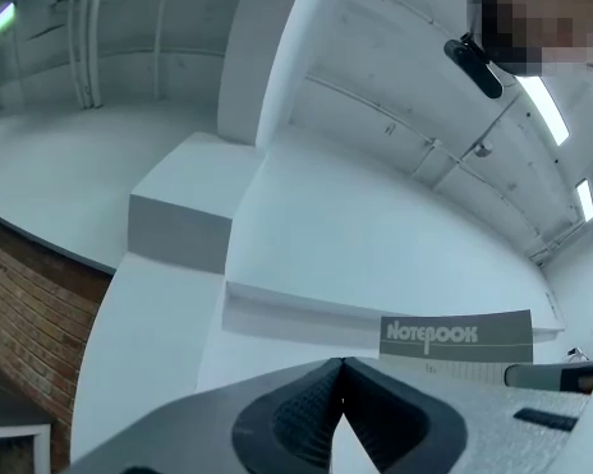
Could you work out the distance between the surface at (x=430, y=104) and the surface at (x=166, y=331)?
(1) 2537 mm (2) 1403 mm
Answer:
(1) 2537 mm
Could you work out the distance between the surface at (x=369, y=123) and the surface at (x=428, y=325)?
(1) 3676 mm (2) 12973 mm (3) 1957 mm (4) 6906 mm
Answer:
(3) 1957 mm
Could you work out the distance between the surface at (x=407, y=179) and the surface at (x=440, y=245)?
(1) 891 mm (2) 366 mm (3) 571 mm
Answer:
(1) 891 mm
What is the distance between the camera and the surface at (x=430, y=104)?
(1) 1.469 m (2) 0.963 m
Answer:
(1) 1.469 m
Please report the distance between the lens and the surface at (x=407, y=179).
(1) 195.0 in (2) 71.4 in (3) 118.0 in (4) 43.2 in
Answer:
(2) 71.4 in
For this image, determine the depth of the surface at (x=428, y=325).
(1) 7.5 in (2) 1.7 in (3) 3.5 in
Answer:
(1) 7.5 in
